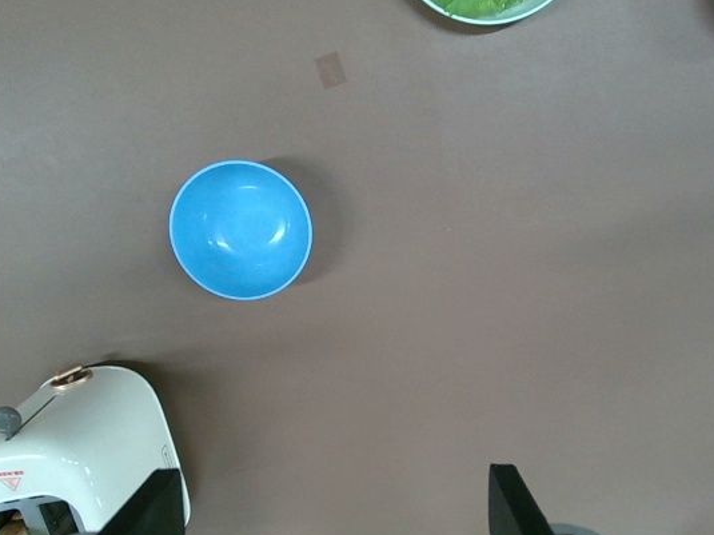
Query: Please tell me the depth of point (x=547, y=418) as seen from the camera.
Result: 60.8 cm or so.
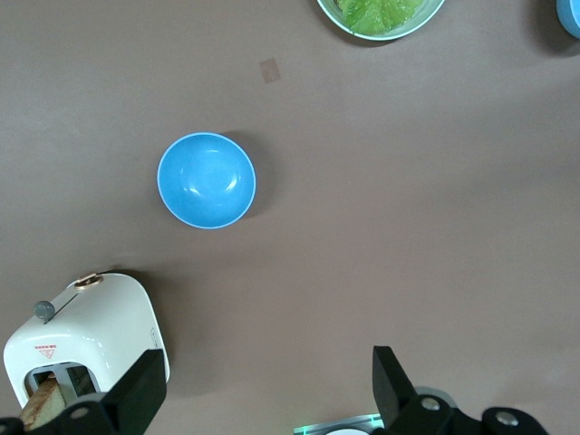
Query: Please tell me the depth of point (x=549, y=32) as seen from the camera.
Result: 49.9 cm or so.
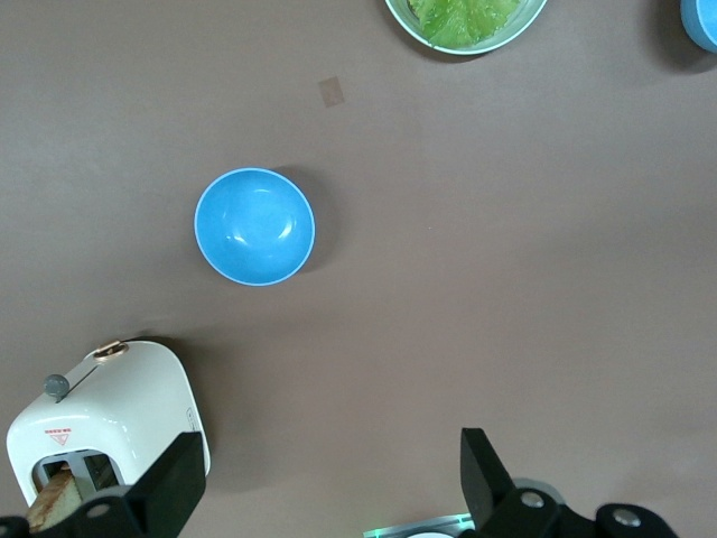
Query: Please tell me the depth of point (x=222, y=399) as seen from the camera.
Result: 60.0 cm or so.
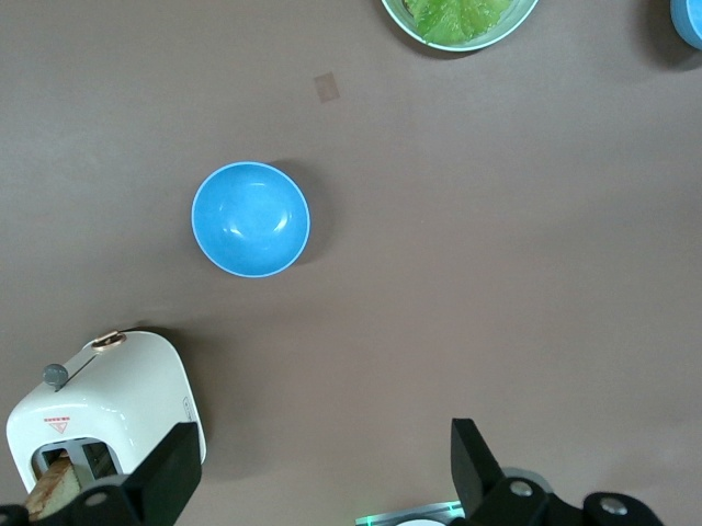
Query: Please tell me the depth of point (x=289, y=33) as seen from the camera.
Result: 48.0 cm or so.
